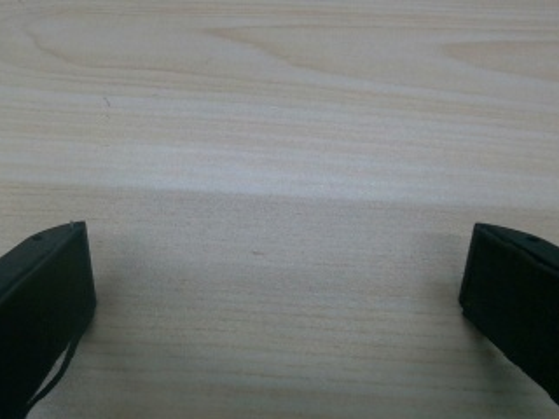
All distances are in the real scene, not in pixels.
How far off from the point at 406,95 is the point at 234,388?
0.456ft

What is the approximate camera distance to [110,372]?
4.26 inches

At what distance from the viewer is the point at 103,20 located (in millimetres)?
184

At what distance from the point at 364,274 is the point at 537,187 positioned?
0.080 meters

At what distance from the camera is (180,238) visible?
131mm

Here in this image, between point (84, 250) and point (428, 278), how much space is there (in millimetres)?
107

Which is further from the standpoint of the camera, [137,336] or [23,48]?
[23,48]

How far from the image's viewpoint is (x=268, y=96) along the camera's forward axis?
166 millimetres

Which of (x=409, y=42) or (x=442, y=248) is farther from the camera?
(x=409, y=42)

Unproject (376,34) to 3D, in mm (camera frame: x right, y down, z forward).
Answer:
(47, -87, 193)

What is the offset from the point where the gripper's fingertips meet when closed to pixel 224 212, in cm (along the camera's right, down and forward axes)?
(-1.8, -0.5, 2.5)

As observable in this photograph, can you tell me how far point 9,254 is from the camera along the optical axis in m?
0.068

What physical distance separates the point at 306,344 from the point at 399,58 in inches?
5.51

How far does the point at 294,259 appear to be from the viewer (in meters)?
0.131

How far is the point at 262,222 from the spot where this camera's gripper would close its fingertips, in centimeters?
2.4

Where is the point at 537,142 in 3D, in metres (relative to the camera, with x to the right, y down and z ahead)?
(0.105, -0.028, 0.166)

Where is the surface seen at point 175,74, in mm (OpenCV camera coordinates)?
(-47, -62, 169)

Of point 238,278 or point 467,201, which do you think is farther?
point 467,201

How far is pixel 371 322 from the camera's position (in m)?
0.123

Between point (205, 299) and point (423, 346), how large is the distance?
2.73 inches

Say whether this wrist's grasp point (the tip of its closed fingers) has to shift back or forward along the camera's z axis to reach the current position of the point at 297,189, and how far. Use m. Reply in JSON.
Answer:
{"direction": "forward", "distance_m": 0.032}

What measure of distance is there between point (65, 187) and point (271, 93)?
94 mm

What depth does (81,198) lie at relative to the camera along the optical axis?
0.135 meters

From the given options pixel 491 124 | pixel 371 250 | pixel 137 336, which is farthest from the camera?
pixel 491 124

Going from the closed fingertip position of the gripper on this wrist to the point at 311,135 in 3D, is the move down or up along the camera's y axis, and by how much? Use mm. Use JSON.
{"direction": "up", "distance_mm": 37}

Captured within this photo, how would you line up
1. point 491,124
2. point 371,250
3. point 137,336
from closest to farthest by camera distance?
point 137,336 < point 371,250 < point 491,124

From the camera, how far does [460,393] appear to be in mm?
116
